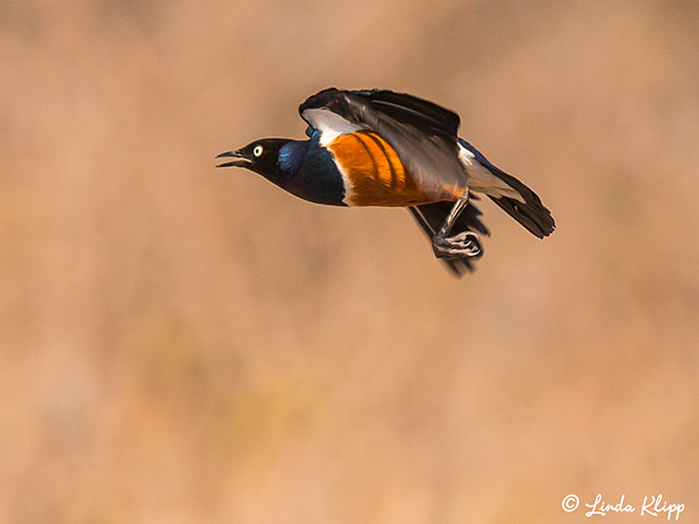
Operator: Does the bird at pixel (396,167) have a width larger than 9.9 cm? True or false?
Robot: False
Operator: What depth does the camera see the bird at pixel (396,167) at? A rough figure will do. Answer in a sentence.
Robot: The bird at pixel (396,167) sits about 66 cm away.
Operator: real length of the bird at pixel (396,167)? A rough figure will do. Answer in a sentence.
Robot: My estimate is 18 cm.
